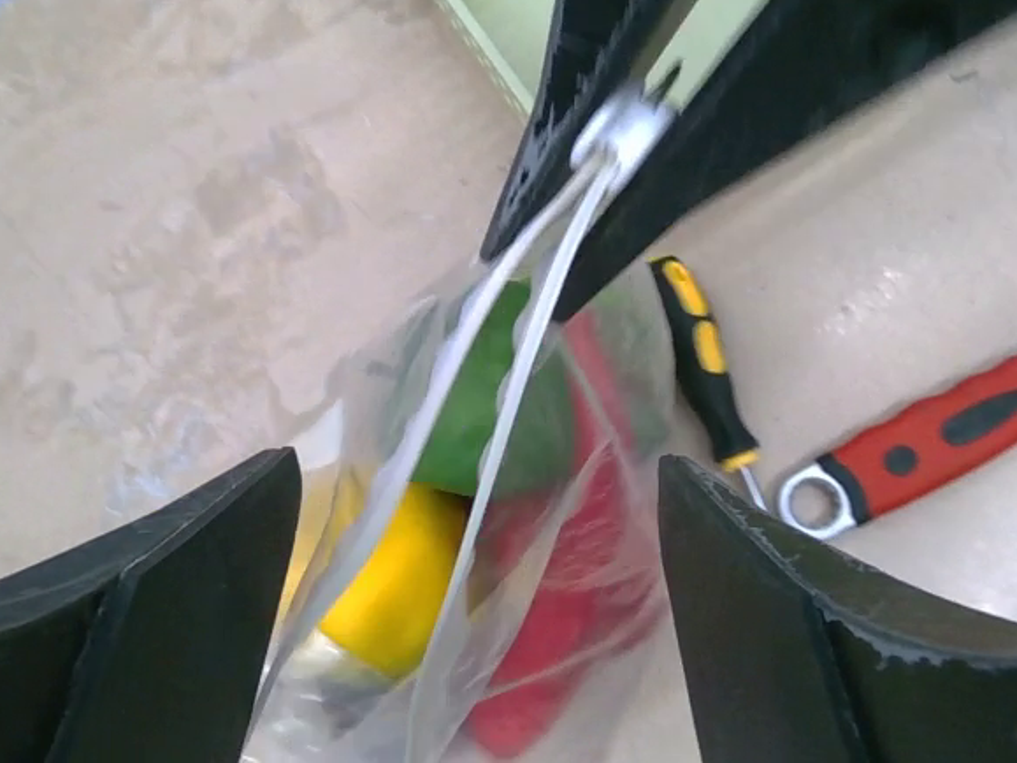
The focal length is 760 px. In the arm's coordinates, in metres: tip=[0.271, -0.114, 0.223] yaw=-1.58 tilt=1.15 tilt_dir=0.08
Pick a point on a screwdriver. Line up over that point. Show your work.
Screwdriver: pixel (703, 377)
Where the gripper would land: (586, 533)
Gap right in the image ≈ 0.056 m
Gap up in the image ≈ 0.068 m
Image right, in the arm's axes = (cos(yaw), sin(yaw)) = (cos(-1.58), sin(-1.58)) = (-0.009, -1.000)
Image up, in the arm's axes = (-sin(yaw), cos(yaw)) = (1.000, -0.009)
Move = gap right * image right + gap up * image up = 0.056 * (-0.009, -1.000) + 0.068 * (1.000, -0.009) = (0.067, -0.057) m
New position = tip + move = (0.271, -0.114) + (0.067, -0.057) = (0.338, -0.171) m
Distance to move = sqrt(0.067^2 + (-0.057)^2) = 0.088 m
Already lined up (within 0.02 m)? 0.088 >= 0.02, so no
